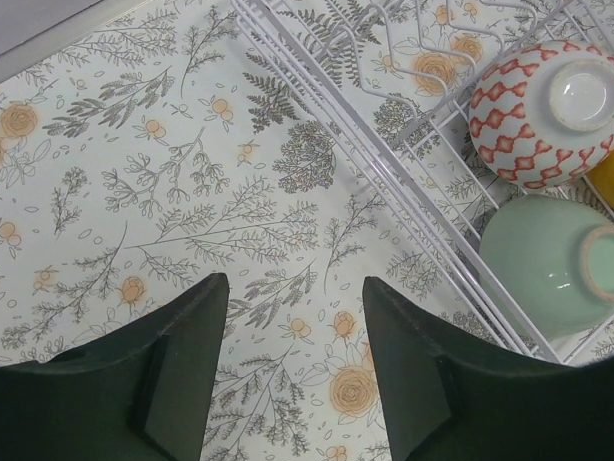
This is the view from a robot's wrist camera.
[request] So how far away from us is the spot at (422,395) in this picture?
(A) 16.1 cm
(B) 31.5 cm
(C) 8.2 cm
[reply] (C)
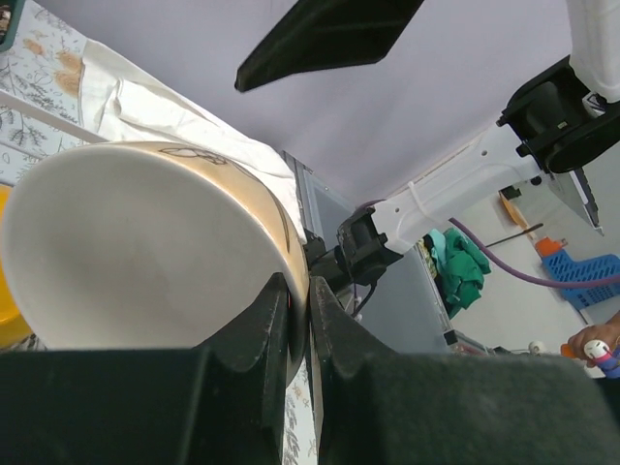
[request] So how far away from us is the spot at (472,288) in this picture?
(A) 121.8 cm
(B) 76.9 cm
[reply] (A)
